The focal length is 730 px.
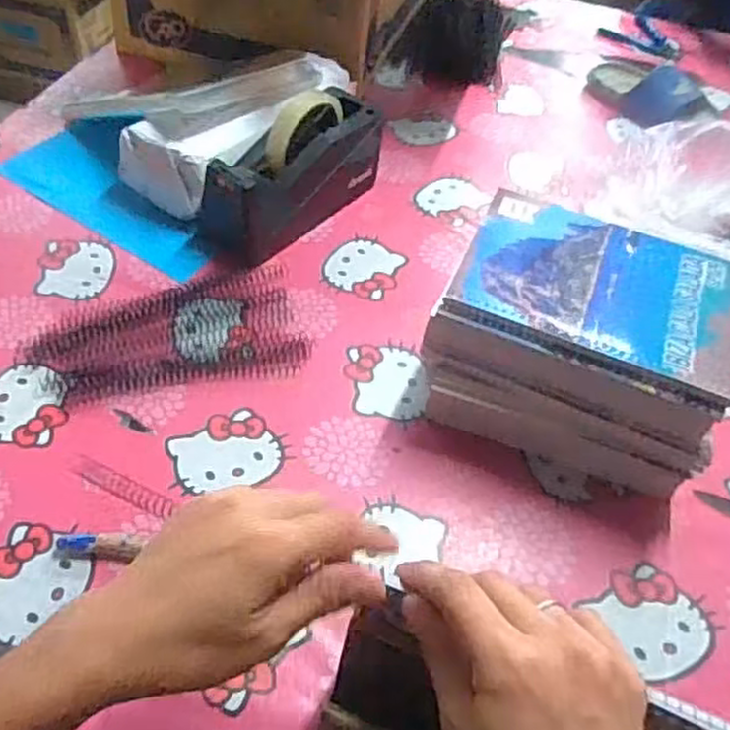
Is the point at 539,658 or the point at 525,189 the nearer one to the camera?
the point at 539,658

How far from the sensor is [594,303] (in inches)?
21.24

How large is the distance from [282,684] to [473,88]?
2.566ft

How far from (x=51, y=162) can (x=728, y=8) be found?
1096 mm

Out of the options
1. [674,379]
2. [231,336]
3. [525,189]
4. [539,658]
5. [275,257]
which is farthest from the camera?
[525,189]

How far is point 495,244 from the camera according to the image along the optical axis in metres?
0.57

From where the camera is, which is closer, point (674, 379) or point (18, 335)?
point (674, 379)

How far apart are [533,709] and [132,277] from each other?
525 mm

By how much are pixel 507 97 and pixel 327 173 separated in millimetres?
366

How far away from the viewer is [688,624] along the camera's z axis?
0.53m

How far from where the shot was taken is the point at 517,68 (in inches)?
39.91

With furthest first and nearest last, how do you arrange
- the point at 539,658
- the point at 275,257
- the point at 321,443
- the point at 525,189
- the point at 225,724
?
the point at 525,189 → the point at 275,257 → the point at 321,443 → the point at 225,724 → the point at 539,658

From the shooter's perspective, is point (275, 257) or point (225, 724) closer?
point (225, 724)

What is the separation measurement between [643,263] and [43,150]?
2.126ft

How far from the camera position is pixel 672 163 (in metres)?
0.74

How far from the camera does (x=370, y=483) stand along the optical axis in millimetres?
569

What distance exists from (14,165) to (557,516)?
65.9 centimetres

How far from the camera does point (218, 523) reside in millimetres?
328

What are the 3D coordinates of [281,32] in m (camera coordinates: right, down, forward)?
(-0.102, -0.406, 0.855)

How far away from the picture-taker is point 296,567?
1.071 feet

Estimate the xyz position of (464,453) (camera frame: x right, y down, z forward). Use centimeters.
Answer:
(7.9, 7.0, 60.3)

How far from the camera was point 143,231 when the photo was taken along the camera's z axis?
2.375 feet

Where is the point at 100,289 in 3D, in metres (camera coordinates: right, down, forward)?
(-0.250, -0.072, 0.666)
